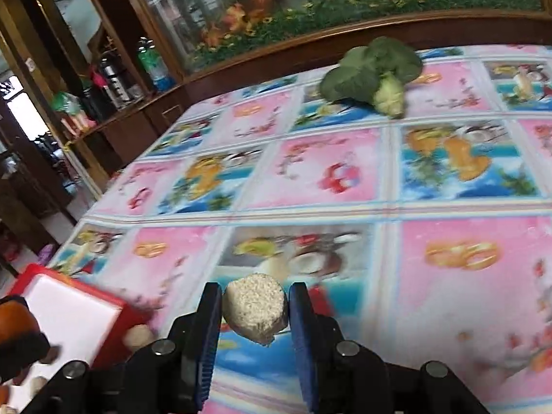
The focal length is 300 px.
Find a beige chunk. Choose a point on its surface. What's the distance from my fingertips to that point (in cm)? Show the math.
Where the fingertips would meet: at (255, 299), depth ≈ 12.9 cm
Beige chunk: at (255, 301), depth ≈ 12.1 cm
Forward = object depth - fingertip depth = 12.1 - 12.9 = -0.8 cm
Right of the fingertips ≈ 0.0 cm
Down from the fingertips ≈ -0.2 cm
Total distance = sqrt(forward^2 + right^2 + down^2) = sqrt((-0.8)^2 + 0.0^2 + (-0.2)^2) = 0.8 cm
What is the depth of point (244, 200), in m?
0.302
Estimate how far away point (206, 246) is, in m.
0.271
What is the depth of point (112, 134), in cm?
159.0
